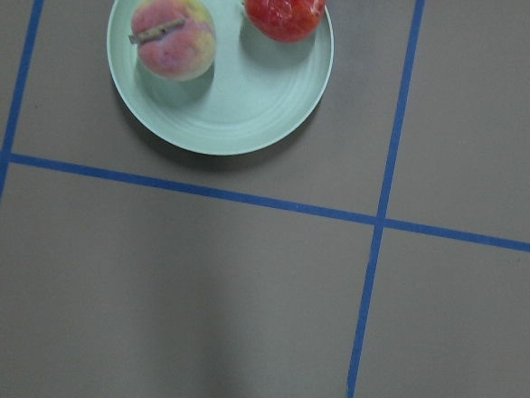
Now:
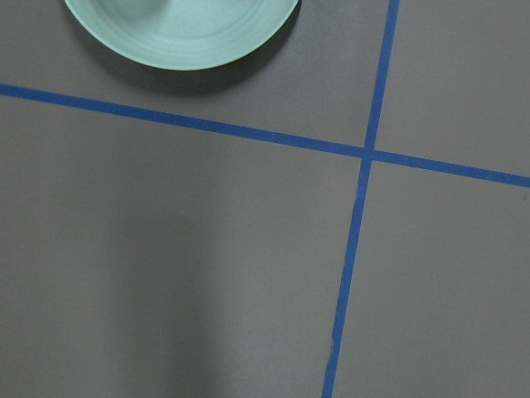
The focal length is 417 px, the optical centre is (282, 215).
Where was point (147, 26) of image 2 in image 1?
[189, 113]
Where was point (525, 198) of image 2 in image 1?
[518, 261]
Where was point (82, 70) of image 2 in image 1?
[131, 149]
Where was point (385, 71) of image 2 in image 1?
[395, 149]
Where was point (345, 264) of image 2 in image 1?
[360, 319]
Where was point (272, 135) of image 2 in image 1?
[296, 205]
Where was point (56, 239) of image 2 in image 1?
[106, 296]
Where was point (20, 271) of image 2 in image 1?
[73, 325]
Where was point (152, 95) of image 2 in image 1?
[192, 171]
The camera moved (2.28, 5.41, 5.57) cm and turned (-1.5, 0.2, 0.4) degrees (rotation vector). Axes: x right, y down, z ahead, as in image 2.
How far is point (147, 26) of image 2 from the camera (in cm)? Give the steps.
Same point in image 1: (189, 113)
Lens distortion: small
Without the rotation = (189, 113) rotated by (1.5, -0.2, -0.4) degrees = (186, 102)
Parallax in y = 102 - 26 = 76 px
Pixels from centre = 102 - 215 = -113 px
Depth = (focal length · move down - pixels from centre · move ahead) / parallax = (417 · 5.41 - (-113) · 5.57) / 76 = (2255.97 - (-629.41)) / 76 = 2885.38 / 76 = 38.0 cm
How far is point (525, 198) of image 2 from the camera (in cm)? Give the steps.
Same point in image 1: (518, 261)
Lens distortion: small
Without the rotation = (518, 261) rotated by (1.5, -0.2, -0.4) degrees = (516, 248)
Parallax in y = 248 - 198 = 50 px
Pixels from centre = 248 - 215 = 33 px
Depth = (focal length · move down - pixels from centre · move ahead) / parallax = (417 · 5.41 - 33 · 5.57) / 50 = (2255.97 - 183.81) / 50 = 2072.16 / 50 = 41.4 cm
